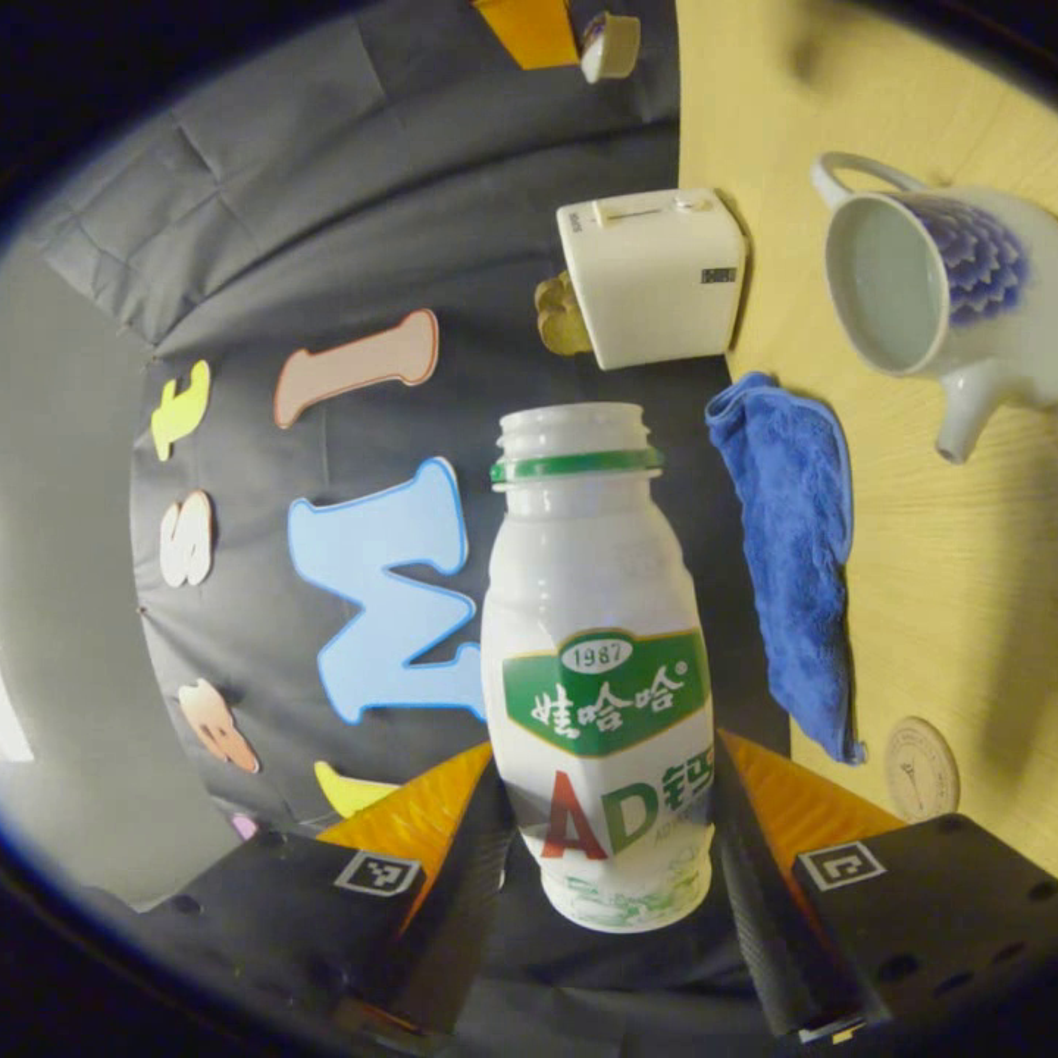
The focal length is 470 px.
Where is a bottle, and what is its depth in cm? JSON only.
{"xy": [594, 663], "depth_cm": 9.3}
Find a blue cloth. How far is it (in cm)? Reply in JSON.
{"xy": [778, 435], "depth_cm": 38.8}
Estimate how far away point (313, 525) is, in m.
0.624
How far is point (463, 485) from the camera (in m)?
0.595
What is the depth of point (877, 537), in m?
0.282
